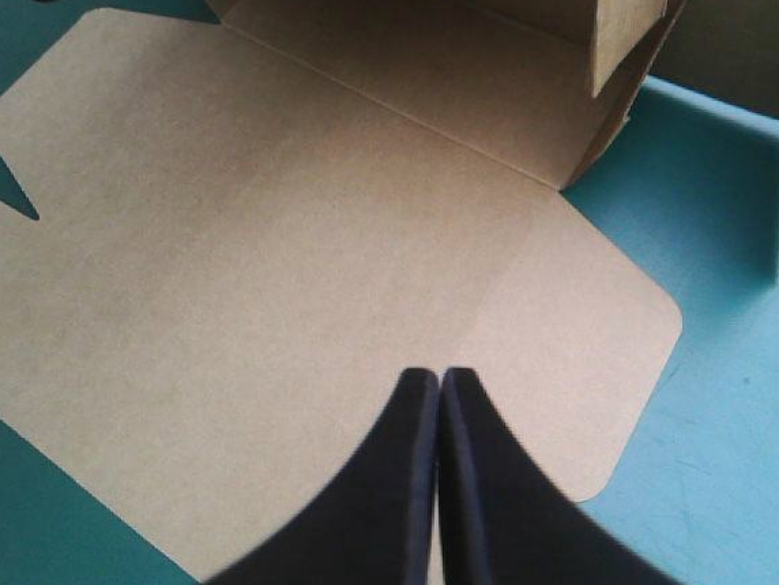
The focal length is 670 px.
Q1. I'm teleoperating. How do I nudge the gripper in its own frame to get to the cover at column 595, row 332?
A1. right 9.1 cm; down 11.0 cm; forward 23.2 cm

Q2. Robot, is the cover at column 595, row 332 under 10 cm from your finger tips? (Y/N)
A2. N

